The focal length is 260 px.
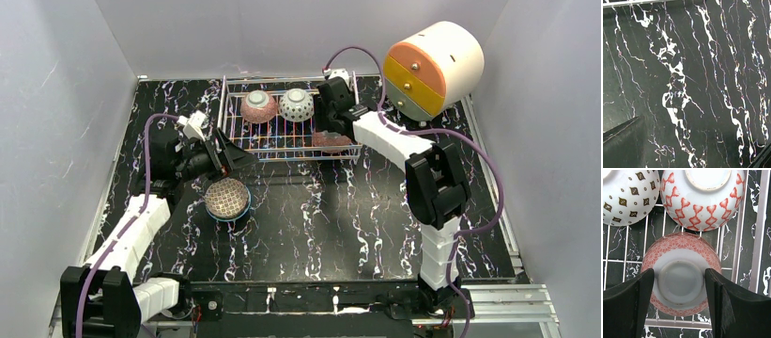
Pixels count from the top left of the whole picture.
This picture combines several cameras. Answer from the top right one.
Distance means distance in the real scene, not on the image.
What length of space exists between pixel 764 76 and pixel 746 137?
0.165 m

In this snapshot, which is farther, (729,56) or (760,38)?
(760,38)

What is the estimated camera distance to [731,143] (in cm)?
48.0

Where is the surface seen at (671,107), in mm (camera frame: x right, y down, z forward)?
(-21, 33, 378)

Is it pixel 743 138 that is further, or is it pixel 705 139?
pixel 743 138

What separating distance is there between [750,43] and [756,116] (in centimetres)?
16.3

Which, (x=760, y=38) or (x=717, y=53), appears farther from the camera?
(x=760, y=38)

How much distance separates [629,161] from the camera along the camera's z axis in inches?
4.99

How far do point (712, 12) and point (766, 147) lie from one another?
1.086ft

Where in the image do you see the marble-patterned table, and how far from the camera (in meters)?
(704,95), 0.432 meters

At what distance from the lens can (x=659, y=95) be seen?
364 millimetres

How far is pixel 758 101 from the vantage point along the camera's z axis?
57.1 centimetres

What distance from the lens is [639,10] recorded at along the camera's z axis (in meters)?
0.350

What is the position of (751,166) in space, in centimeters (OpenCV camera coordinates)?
(13.6, 17.4, 52.9)

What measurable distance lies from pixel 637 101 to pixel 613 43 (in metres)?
0.076

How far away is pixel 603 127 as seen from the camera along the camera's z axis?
0.990 feet

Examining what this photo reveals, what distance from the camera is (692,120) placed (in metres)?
0.406

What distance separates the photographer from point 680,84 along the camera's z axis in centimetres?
39.4
